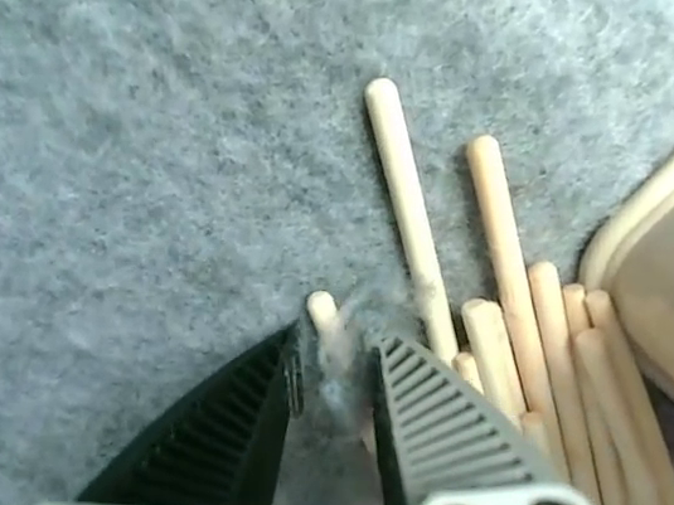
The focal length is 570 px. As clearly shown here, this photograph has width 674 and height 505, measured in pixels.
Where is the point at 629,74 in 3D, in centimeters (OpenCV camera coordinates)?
(5.4, -3.3, 10.7)

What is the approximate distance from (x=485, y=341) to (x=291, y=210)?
0.155ft

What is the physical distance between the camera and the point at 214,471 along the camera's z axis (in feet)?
0.284

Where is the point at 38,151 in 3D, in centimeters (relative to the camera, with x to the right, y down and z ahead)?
(-5.5, -1.8, 10.4)

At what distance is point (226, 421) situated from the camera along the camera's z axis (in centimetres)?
9.7

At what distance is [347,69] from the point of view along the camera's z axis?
4.07 inches

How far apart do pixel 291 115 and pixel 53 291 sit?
0.059m

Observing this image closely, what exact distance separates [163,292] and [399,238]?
49 mm

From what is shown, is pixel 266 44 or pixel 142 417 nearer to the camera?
pixel 266 44

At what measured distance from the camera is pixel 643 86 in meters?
0.108

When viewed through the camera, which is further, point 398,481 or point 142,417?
point 142,417

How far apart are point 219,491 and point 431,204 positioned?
0.211 ft

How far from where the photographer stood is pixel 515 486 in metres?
0.079

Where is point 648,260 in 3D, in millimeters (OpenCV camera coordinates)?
(58, 1, 107)

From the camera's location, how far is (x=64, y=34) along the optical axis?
0.098 meters

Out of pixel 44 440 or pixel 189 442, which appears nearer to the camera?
pixel 189 442

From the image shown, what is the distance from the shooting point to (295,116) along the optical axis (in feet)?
0.346

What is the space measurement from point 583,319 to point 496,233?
0.027 m

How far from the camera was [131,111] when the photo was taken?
0.338 feet

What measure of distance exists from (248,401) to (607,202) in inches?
3.17

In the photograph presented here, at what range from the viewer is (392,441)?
0.092 meters
